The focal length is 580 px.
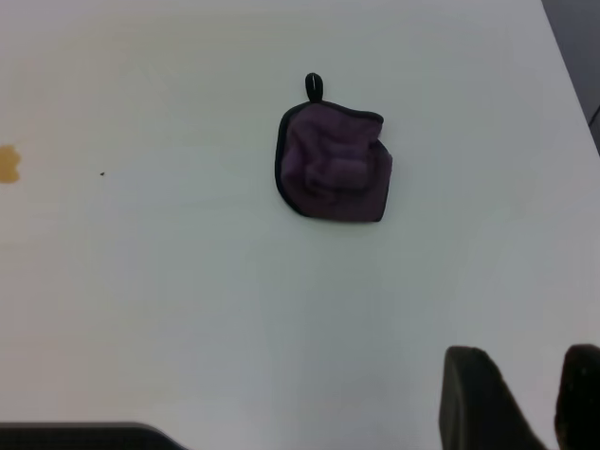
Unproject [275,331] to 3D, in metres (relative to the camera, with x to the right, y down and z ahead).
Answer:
(-0.021, 0.092, 0.497)

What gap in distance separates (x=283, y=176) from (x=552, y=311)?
0.273 meters

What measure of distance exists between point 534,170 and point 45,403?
0.506m

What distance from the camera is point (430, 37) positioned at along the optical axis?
0.704 metres

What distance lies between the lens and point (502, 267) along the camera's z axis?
1.770 feet

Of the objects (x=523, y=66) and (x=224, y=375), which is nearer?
(x=224, y=375)

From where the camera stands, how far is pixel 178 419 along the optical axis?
0.456m

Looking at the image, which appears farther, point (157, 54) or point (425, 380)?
point (157, 54)

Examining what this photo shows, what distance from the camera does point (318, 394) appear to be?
47.0 cm

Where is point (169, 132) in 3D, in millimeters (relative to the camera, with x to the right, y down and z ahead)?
(-138, -98, 611)

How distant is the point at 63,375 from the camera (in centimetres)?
47.1

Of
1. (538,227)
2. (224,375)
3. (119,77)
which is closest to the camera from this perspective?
(224,375)

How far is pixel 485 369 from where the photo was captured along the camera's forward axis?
113mm

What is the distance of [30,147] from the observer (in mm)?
594

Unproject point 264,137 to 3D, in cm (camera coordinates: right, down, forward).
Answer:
(-3.7, -9.3, 61.2)

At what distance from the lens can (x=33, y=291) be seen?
510 millimetres

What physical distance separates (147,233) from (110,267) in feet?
0.152

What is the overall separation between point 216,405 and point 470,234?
28.4cm

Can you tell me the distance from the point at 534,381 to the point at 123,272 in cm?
36.6

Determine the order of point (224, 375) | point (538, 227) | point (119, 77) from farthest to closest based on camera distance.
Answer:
point (119, 77), point (538, 227), point (224, 375)

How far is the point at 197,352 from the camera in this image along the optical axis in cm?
48.4

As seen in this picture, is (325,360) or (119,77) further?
(119,77)

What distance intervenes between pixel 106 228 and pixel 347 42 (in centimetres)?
35.9
